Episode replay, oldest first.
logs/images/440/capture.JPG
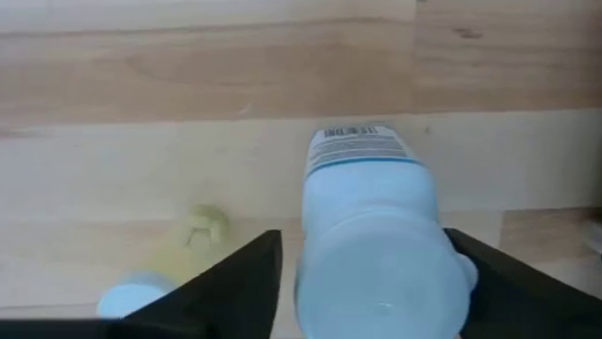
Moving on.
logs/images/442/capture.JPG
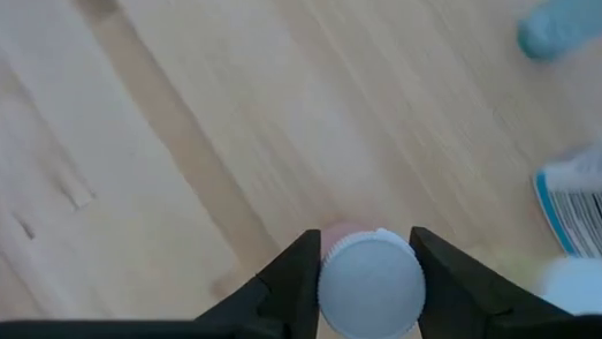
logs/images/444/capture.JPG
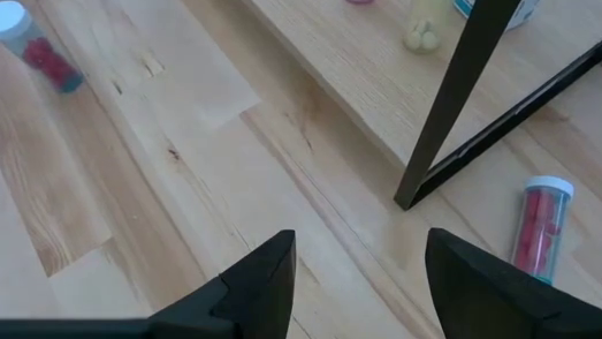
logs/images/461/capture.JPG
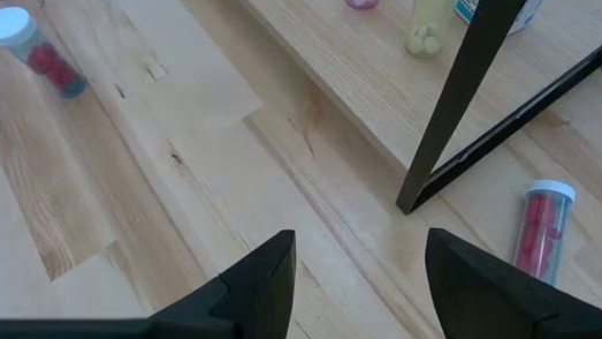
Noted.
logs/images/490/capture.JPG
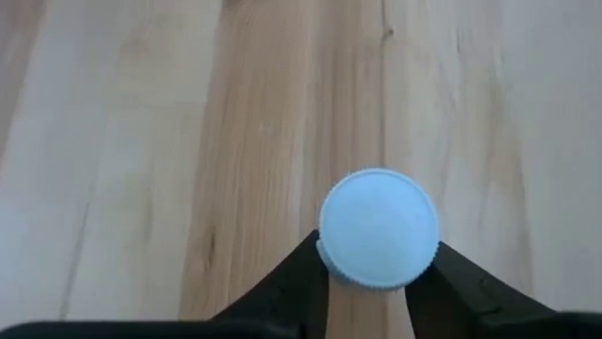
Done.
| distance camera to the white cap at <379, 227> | 0.076 m |
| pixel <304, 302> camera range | 0.064 m |
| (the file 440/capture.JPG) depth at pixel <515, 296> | 0.065 m |
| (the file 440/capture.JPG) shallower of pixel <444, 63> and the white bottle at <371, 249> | The white bottle at <371, 249> |
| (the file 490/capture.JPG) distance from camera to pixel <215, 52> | 0.174 m |
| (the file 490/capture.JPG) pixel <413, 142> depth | 0.149 m |
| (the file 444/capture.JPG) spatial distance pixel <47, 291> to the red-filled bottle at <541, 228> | 0.296 m |
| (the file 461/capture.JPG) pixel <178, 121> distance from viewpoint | 0.278 m |
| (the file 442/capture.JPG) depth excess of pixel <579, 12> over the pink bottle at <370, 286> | 0.039 m |
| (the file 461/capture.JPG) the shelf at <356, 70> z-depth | 0.229 m |
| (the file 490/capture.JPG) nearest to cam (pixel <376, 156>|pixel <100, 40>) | Pixel <376, 156> |
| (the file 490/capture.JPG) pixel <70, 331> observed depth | 0.036 m |
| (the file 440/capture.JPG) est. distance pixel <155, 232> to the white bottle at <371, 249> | 0.130 m |
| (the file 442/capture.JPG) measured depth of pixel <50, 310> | 0.196 m |
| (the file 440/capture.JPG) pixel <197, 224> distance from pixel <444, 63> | 0.121 m |
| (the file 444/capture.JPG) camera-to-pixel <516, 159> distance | 0.241 m |
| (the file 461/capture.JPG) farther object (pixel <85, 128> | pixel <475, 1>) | Pixel <85, 128> |
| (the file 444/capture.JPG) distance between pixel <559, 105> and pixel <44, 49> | 0.361 m |
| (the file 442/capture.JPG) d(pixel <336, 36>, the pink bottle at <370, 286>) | 0.112 m |
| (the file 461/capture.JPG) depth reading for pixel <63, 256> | 0.242 m |
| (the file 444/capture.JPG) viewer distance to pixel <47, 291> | 0.231 m |
